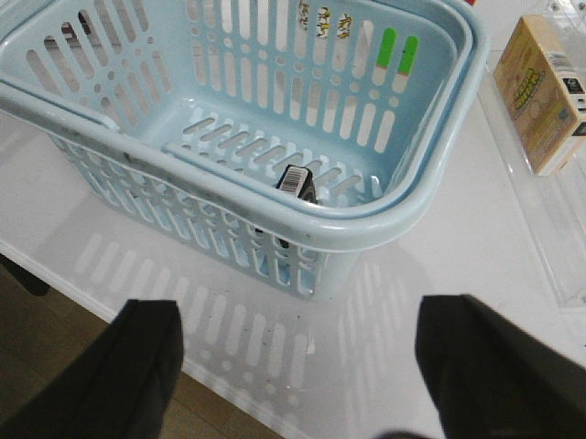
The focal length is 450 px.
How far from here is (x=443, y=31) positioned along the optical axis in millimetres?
330

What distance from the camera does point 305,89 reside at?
0.434 meters

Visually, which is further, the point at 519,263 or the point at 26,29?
the point at 519,263

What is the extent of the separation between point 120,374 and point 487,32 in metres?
0.315

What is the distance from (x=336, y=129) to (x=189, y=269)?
19.8 centimetres

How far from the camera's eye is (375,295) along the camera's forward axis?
399mm

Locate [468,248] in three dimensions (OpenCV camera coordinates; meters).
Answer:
(0.168, 0.037, 0.428)

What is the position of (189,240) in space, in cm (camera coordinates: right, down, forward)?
(-9.0, 2.8, 39.9)

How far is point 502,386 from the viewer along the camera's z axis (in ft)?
0.267

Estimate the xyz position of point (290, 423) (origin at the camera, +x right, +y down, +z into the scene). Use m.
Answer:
(0.000, 0.162, 0.342)

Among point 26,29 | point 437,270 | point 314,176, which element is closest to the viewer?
point 26,29

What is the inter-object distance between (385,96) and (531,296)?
21.9 cm

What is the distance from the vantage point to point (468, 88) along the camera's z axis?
277mm

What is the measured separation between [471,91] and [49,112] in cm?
24.9

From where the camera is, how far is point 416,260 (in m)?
0.419

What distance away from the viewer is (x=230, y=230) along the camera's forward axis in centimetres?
32.4

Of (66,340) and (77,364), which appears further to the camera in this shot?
(66,340)

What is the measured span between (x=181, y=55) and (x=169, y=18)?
4.0 cm

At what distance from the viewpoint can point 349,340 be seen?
0.377m

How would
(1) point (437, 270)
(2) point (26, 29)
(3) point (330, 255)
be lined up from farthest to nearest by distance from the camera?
1. (1) point (437, 270)
2. (2) point (26, 29)
3. (3) point (330, 255)

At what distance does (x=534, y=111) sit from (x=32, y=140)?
0.525 m

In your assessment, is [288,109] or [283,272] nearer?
[283,272]

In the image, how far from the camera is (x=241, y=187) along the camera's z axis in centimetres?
23.3
